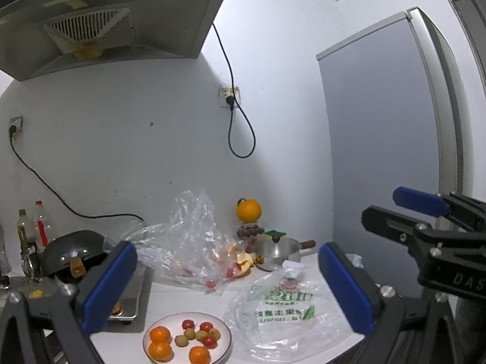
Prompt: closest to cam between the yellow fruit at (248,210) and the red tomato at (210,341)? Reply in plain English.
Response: The red tomato is closer.

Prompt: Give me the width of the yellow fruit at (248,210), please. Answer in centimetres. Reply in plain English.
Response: My estimate is 9.5 centimeters.

